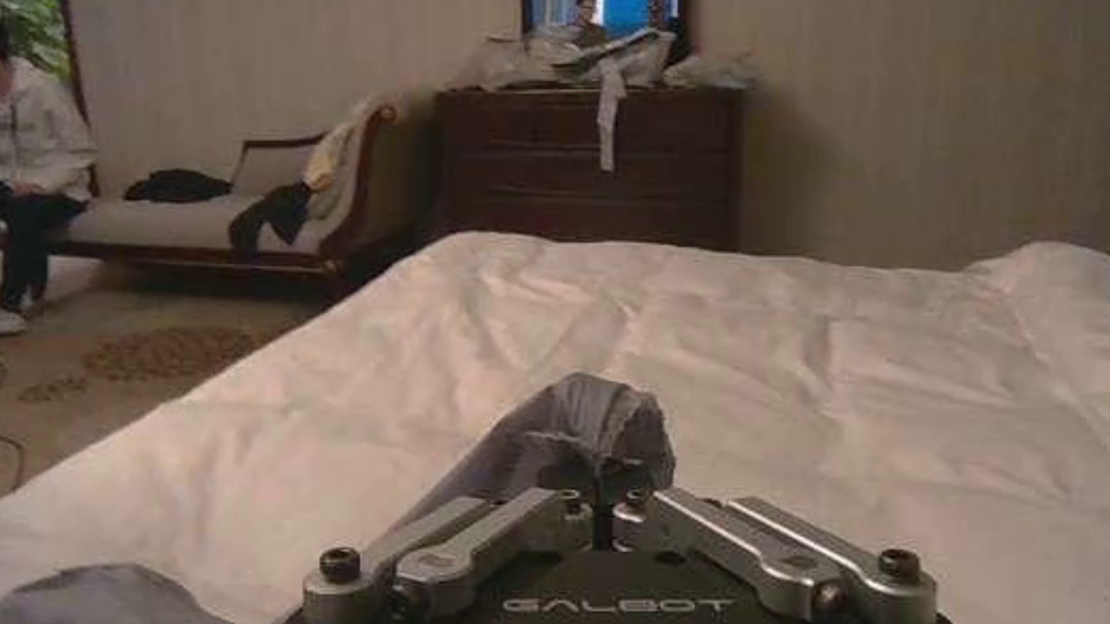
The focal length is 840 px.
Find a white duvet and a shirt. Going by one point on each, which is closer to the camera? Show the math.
White duvet: pixel (1019, 418), depth: about 89.5 cm
Shirt: pixel (35, 141), depth: about 347.8 cm
Comparison: 89.5 < 347.8
Closer to the camera: white duvet
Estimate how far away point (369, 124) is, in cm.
311.9
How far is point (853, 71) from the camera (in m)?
3.360
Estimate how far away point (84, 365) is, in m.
2.922
